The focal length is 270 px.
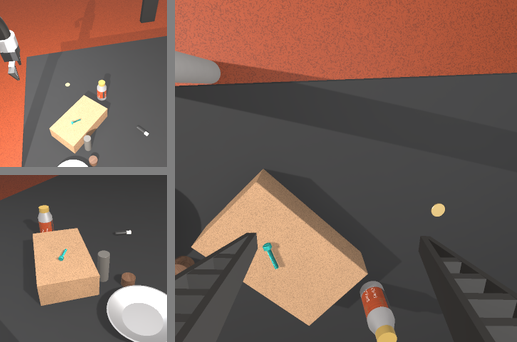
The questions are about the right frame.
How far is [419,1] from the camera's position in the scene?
1.099 metres

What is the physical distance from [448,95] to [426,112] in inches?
1.59

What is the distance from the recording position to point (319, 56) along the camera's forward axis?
1109mm

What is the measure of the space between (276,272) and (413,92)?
32.9cm

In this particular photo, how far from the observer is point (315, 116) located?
0.384 meters

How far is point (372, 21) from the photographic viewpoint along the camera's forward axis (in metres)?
1.097

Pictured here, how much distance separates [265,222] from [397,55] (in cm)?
102.8

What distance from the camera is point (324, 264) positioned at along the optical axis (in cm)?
39.2

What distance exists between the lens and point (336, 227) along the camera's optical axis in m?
0.442

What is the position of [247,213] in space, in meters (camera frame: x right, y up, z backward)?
(-0.129, -0.056, -0.352)

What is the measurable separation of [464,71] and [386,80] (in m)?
1.011

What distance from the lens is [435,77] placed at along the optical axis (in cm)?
39.1

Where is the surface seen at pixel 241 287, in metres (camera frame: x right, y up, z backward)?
(-0.177, -0.197, -0.452)

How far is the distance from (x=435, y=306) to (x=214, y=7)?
121.2 centimetres

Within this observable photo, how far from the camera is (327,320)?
498mm

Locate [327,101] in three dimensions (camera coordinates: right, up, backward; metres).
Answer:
(-0.026, 0.099, -0.380)

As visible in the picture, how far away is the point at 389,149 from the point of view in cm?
41.4
